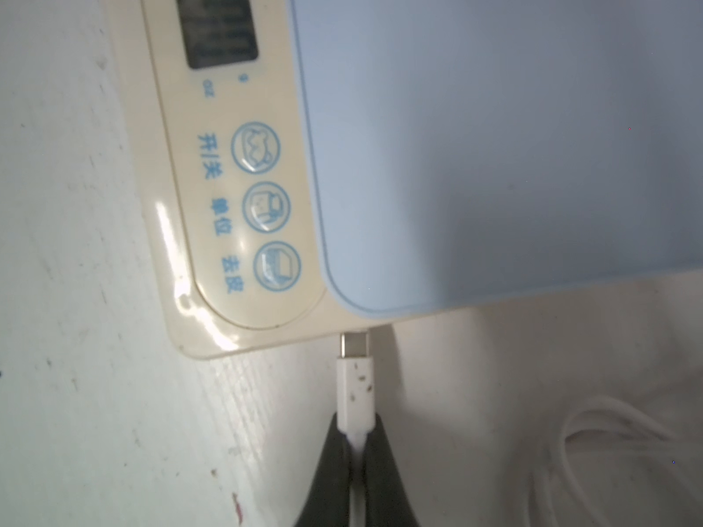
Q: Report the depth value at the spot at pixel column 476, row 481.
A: roughly 99 mm
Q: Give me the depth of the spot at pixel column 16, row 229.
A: roughly 95 mm
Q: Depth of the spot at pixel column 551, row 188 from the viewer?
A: roughly 71 mm
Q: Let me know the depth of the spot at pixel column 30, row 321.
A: roughly 95 mm
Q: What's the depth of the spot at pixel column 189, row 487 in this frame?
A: roughly 96 mm
